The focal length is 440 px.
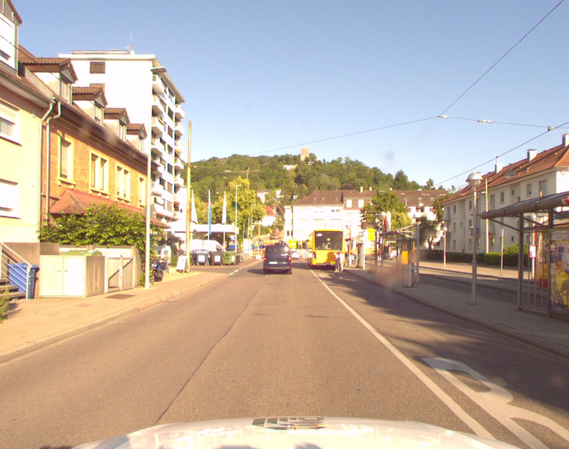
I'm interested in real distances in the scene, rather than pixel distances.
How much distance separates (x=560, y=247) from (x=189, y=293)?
1288 centimetres

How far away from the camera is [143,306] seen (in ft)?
41.7

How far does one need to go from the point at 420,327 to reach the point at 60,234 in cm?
1462

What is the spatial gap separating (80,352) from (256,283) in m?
15.0

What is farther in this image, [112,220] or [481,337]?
[112,220]

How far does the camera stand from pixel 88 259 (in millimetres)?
13319

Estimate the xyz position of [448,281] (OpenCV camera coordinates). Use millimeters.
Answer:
(8645, 3044, 23212)

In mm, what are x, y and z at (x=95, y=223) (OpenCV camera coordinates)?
(-7771, -4, 18122)

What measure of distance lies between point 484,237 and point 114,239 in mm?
57395

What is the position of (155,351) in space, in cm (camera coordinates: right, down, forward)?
(-206, 200, 691)

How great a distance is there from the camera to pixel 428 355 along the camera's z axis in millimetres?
6572

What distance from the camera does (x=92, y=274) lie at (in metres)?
13.6

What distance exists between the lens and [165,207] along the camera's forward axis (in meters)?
61.3

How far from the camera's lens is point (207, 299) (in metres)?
15.0

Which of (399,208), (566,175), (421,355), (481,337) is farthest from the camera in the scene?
(399,208)

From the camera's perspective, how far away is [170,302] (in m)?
14.4

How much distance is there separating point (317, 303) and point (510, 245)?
143ft

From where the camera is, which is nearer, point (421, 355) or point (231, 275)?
point (421, 355)

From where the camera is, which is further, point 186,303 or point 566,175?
point 566,175

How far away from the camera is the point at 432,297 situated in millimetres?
14490

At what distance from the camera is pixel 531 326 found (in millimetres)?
8779

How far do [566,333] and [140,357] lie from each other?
7.46 m

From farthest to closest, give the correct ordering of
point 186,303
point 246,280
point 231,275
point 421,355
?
point 231,275 → point 246,280 → point 186,303 → point 421,355
